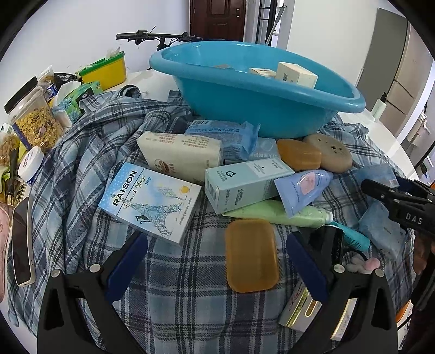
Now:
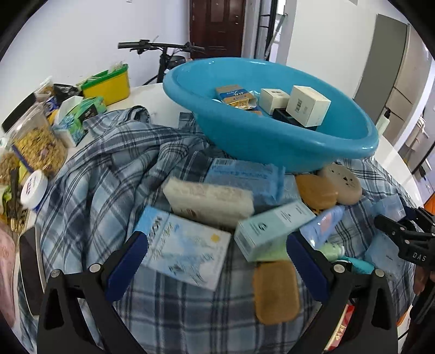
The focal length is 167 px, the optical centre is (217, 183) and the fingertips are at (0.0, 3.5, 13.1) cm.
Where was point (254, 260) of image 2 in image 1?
[224, 213]
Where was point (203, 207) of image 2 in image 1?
[173, 156]
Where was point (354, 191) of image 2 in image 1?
[343, 159]
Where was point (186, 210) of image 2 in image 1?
[159, 162]
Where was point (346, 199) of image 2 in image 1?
[334, 166]
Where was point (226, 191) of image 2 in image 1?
[193, 138]
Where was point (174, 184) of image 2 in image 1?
[147, 135]
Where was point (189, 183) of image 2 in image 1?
[160, 133]
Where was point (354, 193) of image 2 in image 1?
[344, 161]
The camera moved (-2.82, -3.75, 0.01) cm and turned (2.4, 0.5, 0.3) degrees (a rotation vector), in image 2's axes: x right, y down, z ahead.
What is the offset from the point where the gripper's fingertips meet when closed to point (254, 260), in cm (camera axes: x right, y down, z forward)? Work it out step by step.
Same point in image 1: (224, 213)
Lens distortion: too large to triangulate
Depth by eye ≈ 13.7 cm
Right of the camera ≈ 3.4 cm
Down from the camera ≈ 6.9 cm
Offset = (right, down, depth) - fingertips = (3.4, 6.9, 13.7) - (0.0, 3.5, 13.1) = (3.4, 3.4, 0.6) cm
Would closing now pinch that exact spot? no
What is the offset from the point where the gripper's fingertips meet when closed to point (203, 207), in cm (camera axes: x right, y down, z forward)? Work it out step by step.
Same point in image 1: (173, 156)
Lens distortion: small
With the camera's turn undone = (173, 156) rotated by (-2.4, -0.5, -0.3) degrees = (172, 163)
Disparity in y = 163 - 207 = -44 px
Pixels from centre = 163 - 183 = -20 px
Depth = (focal length · move down - pixels from centre · move ahead) / disparity = (167 · (-3.75) - (-20) · 0.01) / (-44) = (-626.25 - (-0.2)) / (-44) = -626.05 / (-44) = 14.2 cm
Right of the camera = (x - centre x) · depth / focal length = (203 - 217) · 14.2 / 167 = -1.2 cm
Down from the camera = (y - centre y) · depth / focal length = (207 - 183) · 14.2 / 167 = 2.0 cm
Offset = (right, down, depth) - fingertips = (-1.2, 2.0, 14.2) - (0.0, 3.5, 13.1) = (-1.2, -1.5, 1.1) cm
Would closing now pinch that exact spot? no
